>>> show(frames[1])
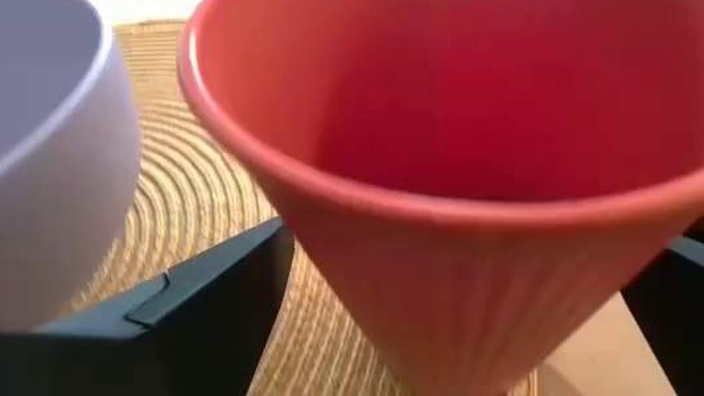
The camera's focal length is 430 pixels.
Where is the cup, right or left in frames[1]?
left
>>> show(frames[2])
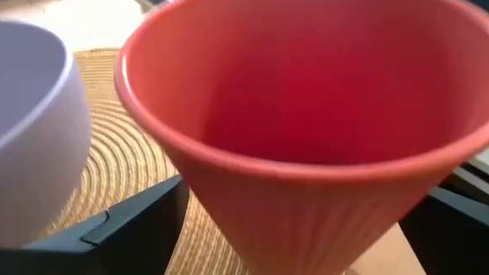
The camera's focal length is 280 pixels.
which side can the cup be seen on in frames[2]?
left
